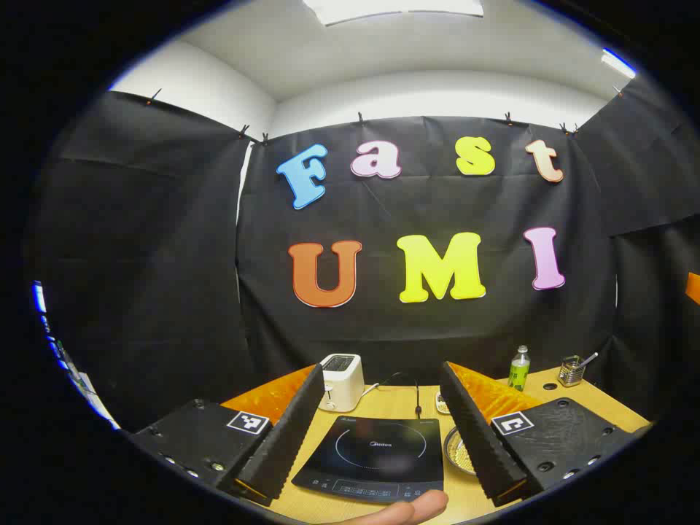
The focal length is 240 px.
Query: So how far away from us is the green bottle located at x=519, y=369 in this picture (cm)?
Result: That's 45.8 cm.
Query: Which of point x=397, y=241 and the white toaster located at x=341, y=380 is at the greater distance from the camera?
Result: Point x=397, y=241 is further away.
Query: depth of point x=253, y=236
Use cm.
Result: 101.4 cm from the camera.
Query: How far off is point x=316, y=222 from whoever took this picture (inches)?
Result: Somewhere near 38.4 in.
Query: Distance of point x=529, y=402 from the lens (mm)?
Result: It's about 64 mm away.
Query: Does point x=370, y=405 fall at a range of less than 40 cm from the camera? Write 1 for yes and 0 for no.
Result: 0
